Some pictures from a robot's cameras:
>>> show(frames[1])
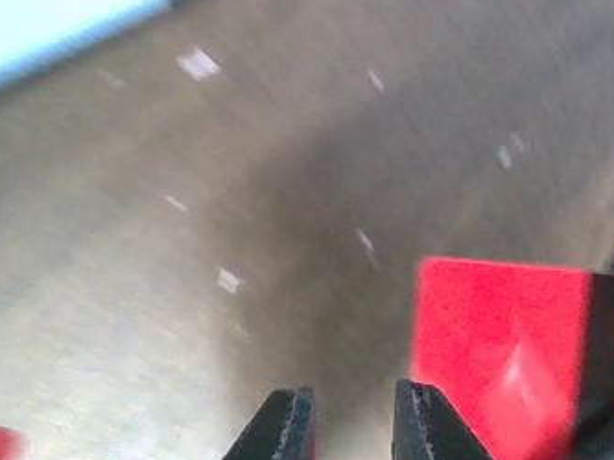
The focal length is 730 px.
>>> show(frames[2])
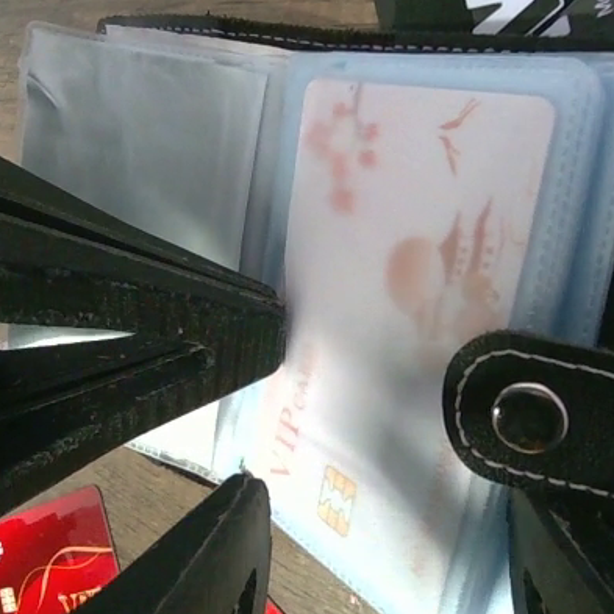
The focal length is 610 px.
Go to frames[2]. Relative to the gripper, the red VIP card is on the left.
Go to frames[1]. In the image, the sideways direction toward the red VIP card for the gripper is right.
